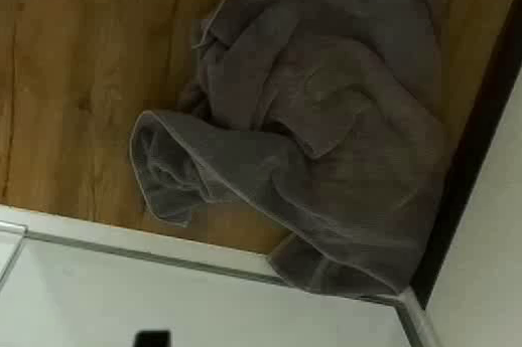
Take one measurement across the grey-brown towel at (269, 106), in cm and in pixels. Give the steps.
Actual size ~ 52.4 cm
Edge pixels: (142, 113), (440, 97)
Size in pixels = sqrt((440 - 142)**2 + (113 - 97)**2) = 298 px
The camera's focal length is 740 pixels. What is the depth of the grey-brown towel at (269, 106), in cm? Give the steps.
Depth = focal length * actual size / size in pixels = 740 * 52.4 / 298 = 130.1 cm
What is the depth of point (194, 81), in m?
1.290
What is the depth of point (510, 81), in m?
1.282
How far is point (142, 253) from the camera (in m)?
1.499
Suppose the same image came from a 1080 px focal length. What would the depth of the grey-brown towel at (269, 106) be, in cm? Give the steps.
Depth = focal length * actual size / size in pixels = 1080 * 52.4 / 298 = 189.9 cm
